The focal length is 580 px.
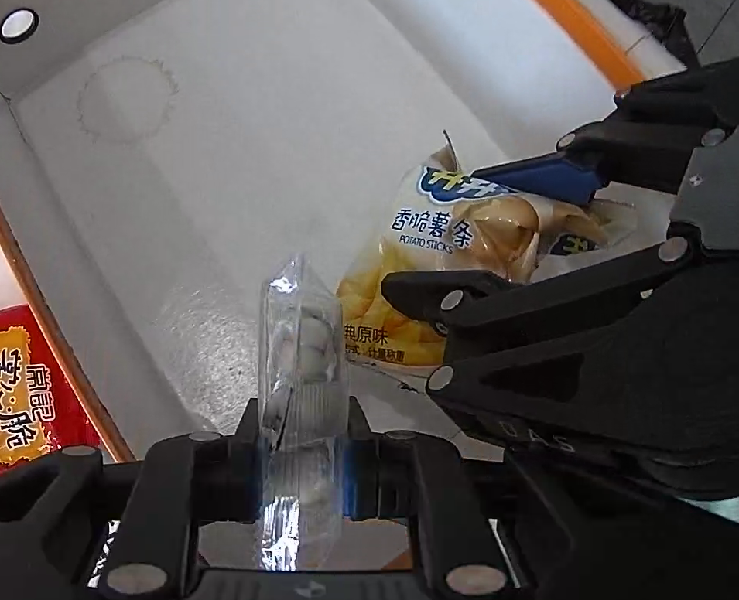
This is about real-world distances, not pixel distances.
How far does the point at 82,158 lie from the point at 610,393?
27.6 centimetres

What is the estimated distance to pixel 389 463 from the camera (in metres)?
0.104

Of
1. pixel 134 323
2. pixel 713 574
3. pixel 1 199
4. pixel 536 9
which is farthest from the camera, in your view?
pixel 134 323

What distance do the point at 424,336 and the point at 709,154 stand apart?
101 mm

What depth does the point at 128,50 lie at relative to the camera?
0.934ft

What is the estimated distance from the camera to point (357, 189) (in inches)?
11.25

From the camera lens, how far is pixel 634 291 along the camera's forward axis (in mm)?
112

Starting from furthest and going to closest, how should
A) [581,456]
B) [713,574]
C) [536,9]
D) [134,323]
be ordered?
[134,323]
[536,9]
[581,456]
[713,574]

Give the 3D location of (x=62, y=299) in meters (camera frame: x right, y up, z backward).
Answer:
(-0.107, -0.001, -0.182)

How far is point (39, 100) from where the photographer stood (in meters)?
0.272

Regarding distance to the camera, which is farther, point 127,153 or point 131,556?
point 127,153

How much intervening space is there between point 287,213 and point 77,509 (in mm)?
217

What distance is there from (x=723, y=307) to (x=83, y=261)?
0.870 ft

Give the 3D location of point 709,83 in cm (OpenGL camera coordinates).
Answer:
(10.2, 6.1, -14.0)

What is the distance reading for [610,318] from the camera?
0.387 ft

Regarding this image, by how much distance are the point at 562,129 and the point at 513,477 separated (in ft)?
0.660

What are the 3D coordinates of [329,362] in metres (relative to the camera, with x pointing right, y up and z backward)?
(-0.009, -0.015, -0.135)

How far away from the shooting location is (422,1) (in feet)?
0.898

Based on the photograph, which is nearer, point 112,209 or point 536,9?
point 536,9

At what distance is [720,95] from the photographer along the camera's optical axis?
133 mm

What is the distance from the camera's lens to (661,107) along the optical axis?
0.507 feet

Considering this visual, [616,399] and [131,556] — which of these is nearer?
[131,556]

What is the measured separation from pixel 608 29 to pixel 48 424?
39.2 centimetres
